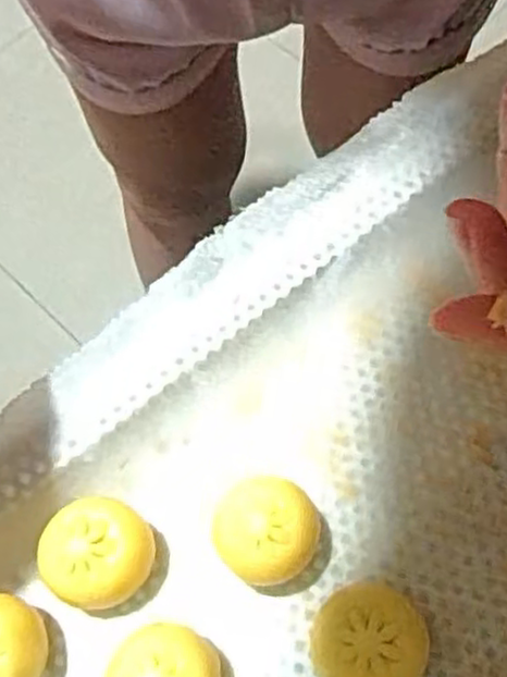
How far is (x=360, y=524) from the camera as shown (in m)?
0.21

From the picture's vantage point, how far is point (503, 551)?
20.1 cm

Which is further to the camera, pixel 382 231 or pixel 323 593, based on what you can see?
pixel 382 231

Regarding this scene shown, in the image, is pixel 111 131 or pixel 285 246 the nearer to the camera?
pixel 285 246

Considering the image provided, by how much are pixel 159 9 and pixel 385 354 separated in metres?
0.34

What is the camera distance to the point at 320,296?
9.17 inches

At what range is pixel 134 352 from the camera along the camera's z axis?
0.732 feet

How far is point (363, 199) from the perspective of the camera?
24.0 cm

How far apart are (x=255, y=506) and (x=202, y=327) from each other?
5.8 cm

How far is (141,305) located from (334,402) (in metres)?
0.06

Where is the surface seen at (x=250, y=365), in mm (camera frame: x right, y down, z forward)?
(-1, 8, 227)

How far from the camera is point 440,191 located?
0.795ft

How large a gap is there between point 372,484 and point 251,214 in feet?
0.30

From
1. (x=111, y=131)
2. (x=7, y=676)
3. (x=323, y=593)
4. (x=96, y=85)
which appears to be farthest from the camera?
(x=111, y=131)

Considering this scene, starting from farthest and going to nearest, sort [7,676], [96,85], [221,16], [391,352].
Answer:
[96,85]
[221,16]
[391,352]
[7,676]

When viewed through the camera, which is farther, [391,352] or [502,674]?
[391,352]

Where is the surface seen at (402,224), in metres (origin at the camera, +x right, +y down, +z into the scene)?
(0.046, -0.035, 0.240)

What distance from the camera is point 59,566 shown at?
0.19m

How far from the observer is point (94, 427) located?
21.8 centimetres

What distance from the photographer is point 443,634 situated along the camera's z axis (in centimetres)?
19.5

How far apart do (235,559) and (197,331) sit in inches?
2.70

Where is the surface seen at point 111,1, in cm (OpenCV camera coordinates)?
(-8.5, -20.3, 49.1)

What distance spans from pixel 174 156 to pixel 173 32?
0.19m
